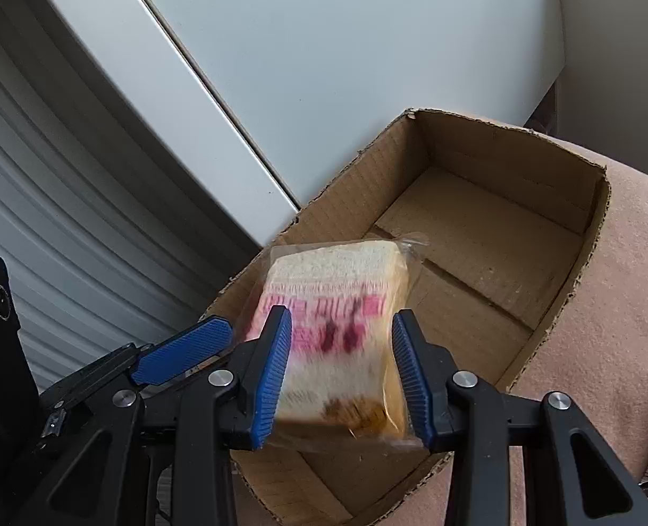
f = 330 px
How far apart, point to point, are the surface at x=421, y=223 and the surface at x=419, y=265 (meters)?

0.035 m.

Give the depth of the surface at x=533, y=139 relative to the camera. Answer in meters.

0.149 m.

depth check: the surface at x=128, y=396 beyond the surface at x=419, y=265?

No.

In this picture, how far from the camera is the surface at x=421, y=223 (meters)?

0.231 m.

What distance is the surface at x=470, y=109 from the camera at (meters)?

0.290 m.

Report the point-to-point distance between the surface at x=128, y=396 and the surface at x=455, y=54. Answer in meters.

0.331 m.

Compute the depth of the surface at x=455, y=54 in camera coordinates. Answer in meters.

0.240 m.

